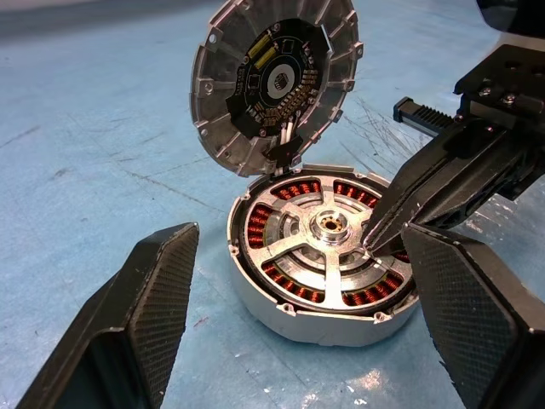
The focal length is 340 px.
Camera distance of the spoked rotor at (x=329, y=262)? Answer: 136 mm
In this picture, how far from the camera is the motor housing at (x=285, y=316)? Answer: 123 mm
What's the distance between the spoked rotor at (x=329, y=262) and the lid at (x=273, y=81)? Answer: 79 mm
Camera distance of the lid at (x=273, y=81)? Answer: 142 mm
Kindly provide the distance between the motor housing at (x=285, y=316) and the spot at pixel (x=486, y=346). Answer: 69 mm
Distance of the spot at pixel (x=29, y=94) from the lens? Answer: 281 mm
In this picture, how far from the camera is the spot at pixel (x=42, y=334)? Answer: 139 mm
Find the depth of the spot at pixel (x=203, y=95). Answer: 119 mm
